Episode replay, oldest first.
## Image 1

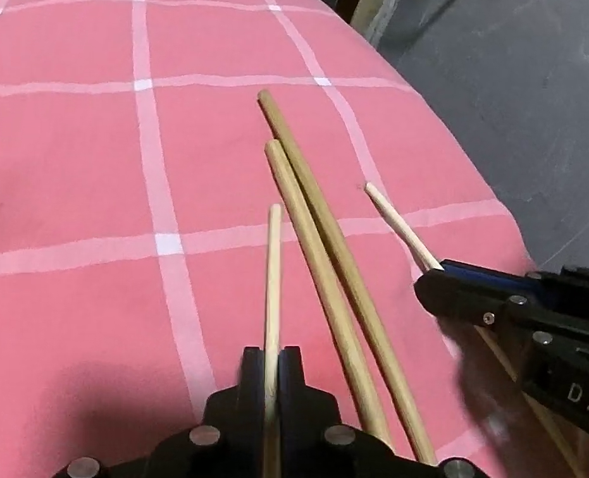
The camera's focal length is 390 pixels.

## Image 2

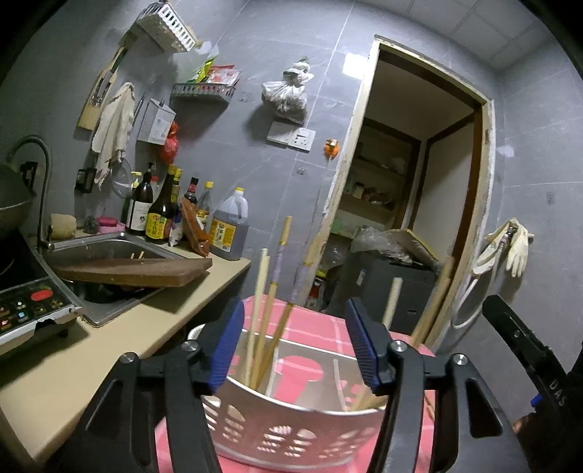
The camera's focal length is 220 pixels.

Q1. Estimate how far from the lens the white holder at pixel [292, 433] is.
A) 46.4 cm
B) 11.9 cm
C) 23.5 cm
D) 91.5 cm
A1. B

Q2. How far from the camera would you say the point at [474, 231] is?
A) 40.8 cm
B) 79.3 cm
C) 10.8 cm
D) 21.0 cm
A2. B

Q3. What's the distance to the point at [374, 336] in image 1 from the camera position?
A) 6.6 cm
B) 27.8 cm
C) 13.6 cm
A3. C

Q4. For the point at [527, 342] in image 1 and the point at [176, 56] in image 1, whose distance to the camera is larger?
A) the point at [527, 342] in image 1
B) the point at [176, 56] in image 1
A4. B

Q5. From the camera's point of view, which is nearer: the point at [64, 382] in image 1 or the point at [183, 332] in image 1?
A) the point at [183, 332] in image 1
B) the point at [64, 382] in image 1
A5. B

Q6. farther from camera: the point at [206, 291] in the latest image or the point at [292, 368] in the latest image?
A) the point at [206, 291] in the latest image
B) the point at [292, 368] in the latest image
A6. A

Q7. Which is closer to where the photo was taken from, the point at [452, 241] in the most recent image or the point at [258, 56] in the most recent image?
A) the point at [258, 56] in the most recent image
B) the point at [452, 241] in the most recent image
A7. A

